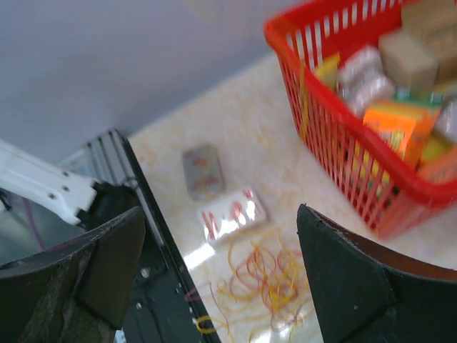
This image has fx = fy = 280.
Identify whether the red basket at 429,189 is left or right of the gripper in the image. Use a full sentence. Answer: The red basket at 429,189 is positioned to the gripper's right.
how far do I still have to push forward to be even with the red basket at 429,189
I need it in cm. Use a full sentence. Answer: The forward distance from the fingertips along the gripper's axis to the red basket at 429,189 is 5.0 centimeters.
